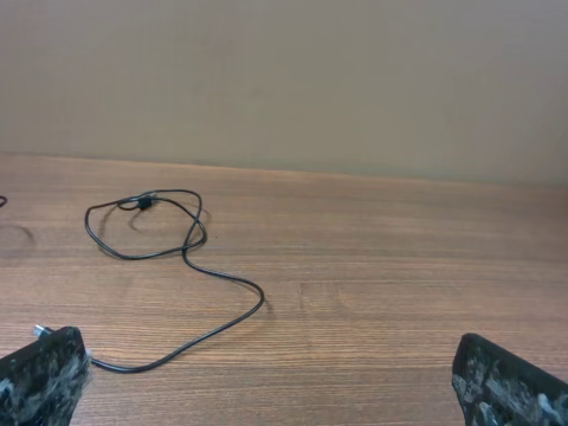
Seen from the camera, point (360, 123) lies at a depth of 0.617 m.
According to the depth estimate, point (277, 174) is 0.610 m from the camera.
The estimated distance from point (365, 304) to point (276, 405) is 0.140 m.
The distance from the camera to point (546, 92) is 0.621 m.
